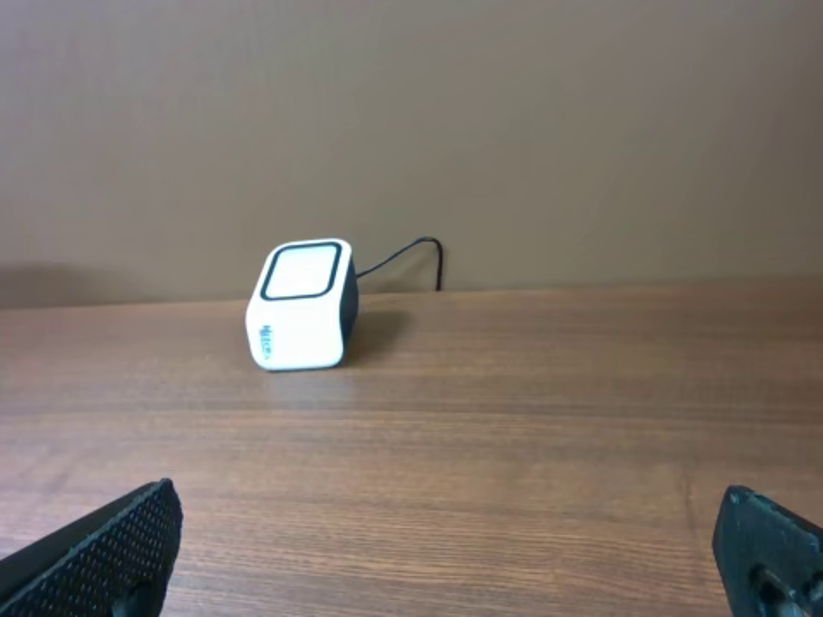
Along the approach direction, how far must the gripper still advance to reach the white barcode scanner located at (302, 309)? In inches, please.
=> 14.9in.
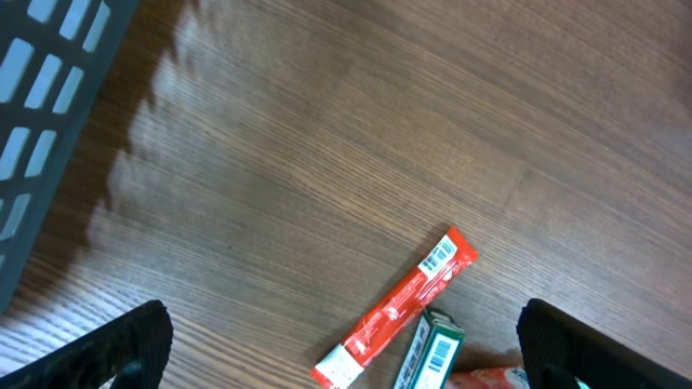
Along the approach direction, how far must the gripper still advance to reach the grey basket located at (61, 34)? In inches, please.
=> 4.1in.
